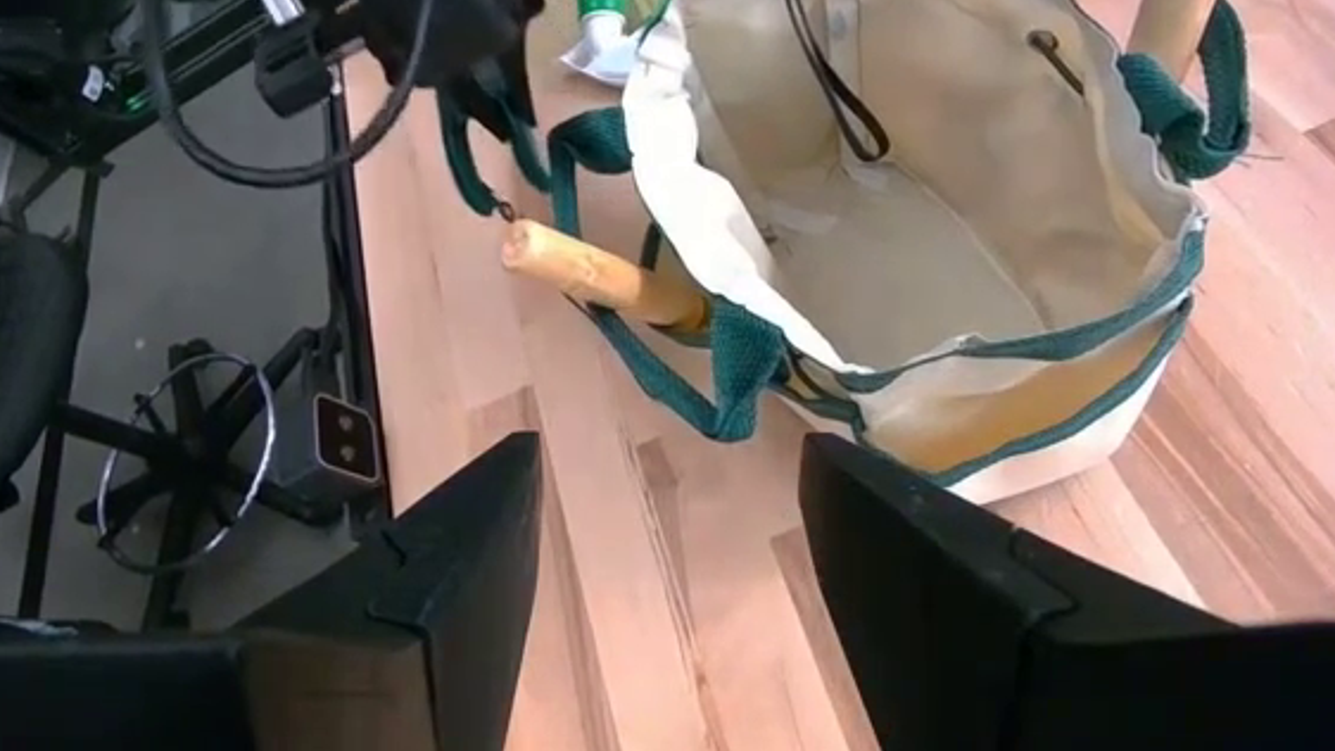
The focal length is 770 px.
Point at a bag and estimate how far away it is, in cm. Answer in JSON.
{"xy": [946, 276], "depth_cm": 34.5}
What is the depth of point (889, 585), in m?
0.080
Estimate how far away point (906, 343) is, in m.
0.341
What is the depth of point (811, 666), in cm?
30.3
